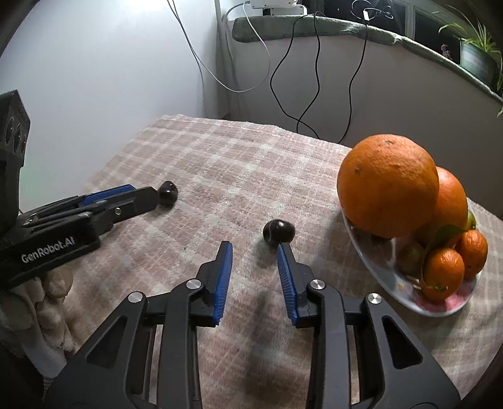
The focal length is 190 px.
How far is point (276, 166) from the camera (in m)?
0.212
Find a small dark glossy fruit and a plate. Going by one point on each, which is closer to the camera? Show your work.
Small dark glossy fruit: at (276, 232), depth: about 13.7 cm
Plate: at (378, 253), depth: about 11.5 cm
Comparison: 11.5 < 13.7
Closer to the camera: plate
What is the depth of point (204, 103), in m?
0.486
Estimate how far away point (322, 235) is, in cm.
15.2
